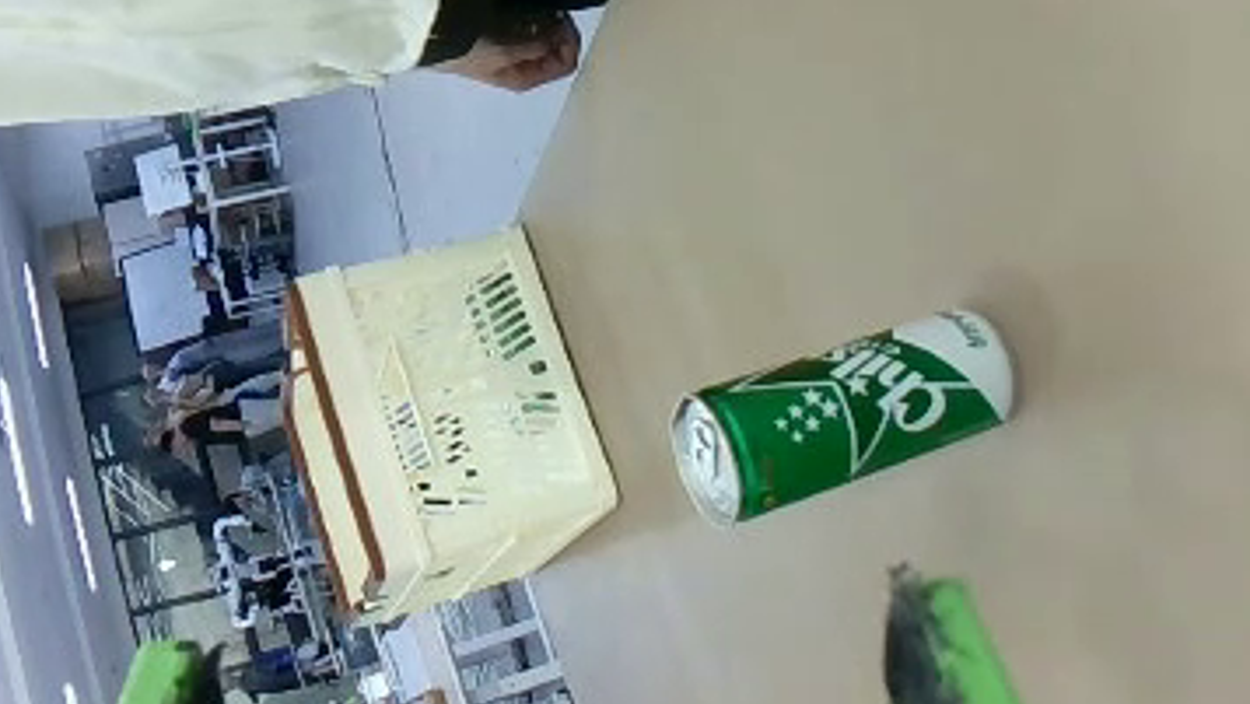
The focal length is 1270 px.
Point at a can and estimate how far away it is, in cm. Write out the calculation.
Location: (842, 415)
Edges: (825, 355), (866, 478)
Apparent size = √((866 − 825)² + (478 − 355)²) = 130 px
True size ≈ 5.0 cm
Distance = focal length × true size / apparent size = 1270 × 5.0 / 130 = 48.8 cm
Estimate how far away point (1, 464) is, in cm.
516.3
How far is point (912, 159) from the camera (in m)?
0.53
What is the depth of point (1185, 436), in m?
0.41
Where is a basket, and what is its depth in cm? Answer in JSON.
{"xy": [439, 415], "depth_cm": 98.1}
